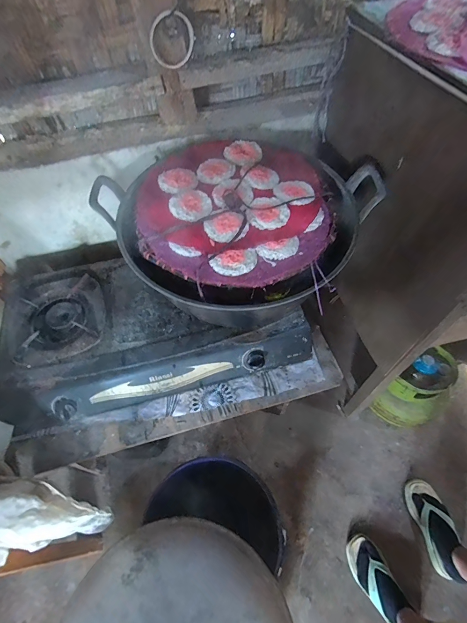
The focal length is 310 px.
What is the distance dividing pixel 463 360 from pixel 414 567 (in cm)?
68.8

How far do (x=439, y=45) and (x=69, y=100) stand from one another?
0.688 m

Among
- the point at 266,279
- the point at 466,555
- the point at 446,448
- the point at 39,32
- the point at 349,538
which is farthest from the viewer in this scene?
the point at 446,448

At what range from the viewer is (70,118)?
0.782 m

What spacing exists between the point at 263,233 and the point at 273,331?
0.239m

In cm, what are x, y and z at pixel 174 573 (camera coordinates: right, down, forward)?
(-11.0, 49.2, 59.2)

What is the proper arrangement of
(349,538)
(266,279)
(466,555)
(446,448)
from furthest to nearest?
(446,448) → (349,538) → (466,555) → (266,279)

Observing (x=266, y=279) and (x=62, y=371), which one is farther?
(x=62, y=371)

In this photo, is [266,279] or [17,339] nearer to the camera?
[266,279]

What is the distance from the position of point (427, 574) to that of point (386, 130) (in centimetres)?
117.3

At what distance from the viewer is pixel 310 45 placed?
2.404 feet

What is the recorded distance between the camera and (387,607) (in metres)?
0.825

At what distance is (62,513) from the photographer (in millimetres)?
558

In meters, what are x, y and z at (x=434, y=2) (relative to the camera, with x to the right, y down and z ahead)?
(0.351, -0.541, 0.551)

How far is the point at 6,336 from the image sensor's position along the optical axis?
0.720 meters

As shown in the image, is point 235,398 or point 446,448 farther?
point 446,448

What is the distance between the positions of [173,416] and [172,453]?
1.506ft

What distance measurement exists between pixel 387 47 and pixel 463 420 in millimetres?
1134

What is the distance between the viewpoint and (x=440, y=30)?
48.8 centimetres

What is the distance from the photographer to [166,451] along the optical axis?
3.621 ft

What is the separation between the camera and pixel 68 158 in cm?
72.1

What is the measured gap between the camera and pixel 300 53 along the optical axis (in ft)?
2.415

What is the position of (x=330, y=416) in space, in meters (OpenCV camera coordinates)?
(0.350, 0.381, 1.142)
